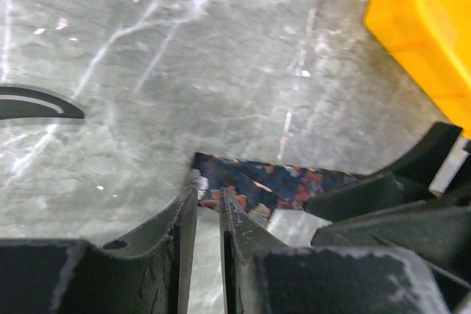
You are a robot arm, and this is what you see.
Input: Compute the distance along the gripper's forward axis from the finger tips to the yellow tray at (436, 34).
Output: 179 millimetres
Input: left or right of the gripper, the yellow tray at (436, 34)?
Output: Right
